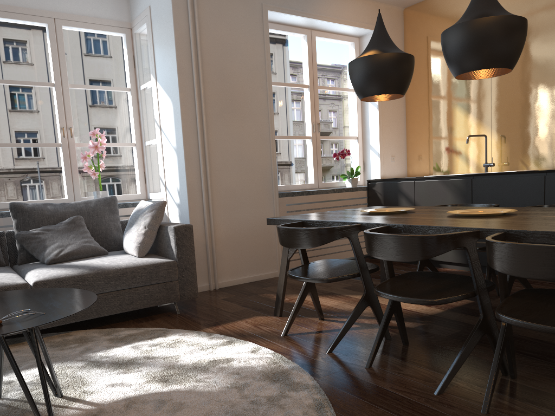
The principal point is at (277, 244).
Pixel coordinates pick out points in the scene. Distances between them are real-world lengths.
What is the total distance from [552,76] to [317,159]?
228cm

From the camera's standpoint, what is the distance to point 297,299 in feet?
9.75

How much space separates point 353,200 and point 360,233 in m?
0.38

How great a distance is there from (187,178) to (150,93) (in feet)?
84.0

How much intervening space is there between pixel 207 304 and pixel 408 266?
7.13 ft

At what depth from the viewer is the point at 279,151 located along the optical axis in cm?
5194

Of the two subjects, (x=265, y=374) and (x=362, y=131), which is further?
(x=362, y=131)

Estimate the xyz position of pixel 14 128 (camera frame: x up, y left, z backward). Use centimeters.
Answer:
(1222, 2772, -5049)

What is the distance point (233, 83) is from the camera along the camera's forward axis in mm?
4269

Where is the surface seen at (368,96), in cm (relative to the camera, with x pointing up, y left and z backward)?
(99, -61, -321)

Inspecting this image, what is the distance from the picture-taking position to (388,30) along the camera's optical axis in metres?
5.35

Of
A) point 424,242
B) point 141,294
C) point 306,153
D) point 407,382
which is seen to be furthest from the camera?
point 306,153

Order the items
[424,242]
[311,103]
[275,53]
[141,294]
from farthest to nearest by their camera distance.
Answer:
[275,53] > [311,103] > [141,294] > [424,242]

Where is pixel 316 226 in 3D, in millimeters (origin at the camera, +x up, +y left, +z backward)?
(104, -231, -2862)

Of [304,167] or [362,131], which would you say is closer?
[362,131]

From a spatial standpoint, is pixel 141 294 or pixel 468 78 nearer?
pixel 468 78

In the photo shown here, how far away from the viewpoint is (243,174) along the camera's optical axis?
4.39 metres

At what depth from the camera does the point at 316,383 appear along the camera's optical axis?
216 centimetres

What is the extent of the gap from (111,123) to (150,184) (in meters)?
37.9

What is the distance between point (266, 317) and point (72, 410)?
152 cm

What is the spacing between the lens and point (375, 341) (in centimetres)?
238

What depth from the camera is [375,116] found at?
5.37 metres

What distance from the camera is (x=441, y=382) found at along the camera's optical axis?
2.01 meters
